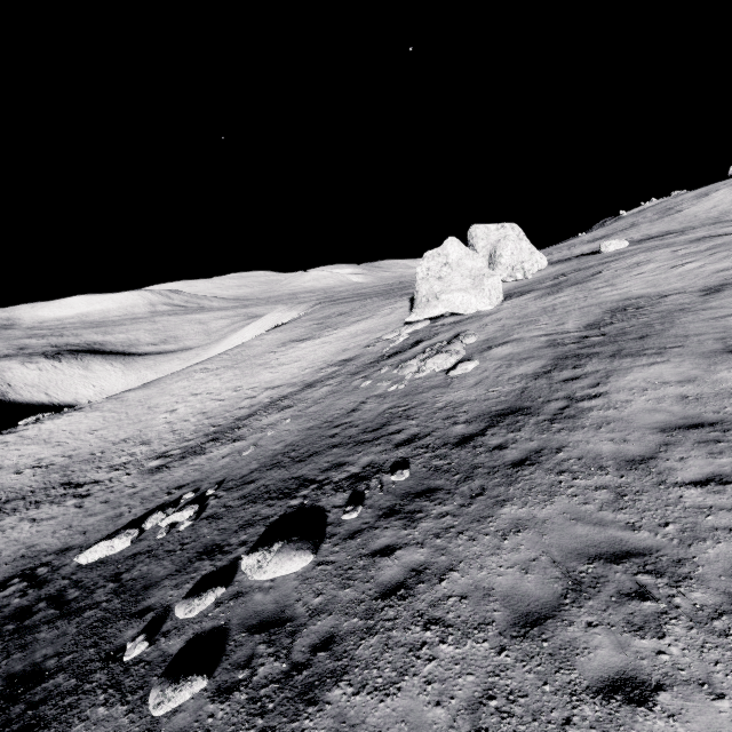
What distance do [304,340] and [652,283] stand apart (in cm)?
3263

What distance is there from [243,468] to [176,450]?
37.0ft

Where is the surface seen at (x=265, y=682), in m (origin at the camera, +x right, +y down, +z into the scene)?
(-1.48, 4.66, 5.39)

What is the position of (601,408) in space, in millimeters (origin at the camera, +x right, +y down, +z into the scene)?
(6076, 1109, 9461)

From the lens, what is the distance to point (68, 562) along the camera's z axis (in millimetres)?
13414

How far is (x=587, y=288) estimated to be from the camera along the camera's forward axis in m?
22.9

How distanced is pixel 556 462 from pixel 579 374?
501 cm

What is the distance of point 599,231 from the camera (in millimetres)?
69875

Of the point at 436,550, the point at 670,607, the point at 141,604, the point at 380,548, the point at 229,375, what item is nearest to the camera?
the point at 670,607

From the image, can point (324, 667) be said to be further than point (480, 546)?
No

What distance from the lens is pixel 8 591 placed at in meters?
12.7

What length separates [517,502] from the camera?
23.7 feet

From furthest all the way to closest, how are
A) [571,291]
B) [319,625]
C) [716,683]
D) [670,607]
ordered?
[571,291], [319,625], [670,607], [716,683]

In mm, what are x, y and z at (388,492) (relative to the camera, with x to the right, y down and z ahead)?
(578, 3275, 9484)

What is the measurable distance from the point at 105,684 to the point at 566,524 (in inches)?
346

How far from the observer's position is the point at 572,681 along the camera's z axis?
416 cm

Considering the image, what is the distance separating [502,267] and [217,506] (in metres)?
32.6

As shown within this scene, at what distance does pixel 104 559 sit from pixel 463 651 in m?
13.0

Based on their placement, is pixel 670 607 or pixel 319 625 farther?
pixel 319 625

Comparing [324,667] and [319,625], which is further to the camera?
[319,625]

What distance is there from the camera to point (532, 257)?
3603 centimetres

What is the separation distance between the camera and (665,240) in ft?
114

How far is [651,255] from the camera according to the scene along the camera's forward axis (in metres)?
25.3
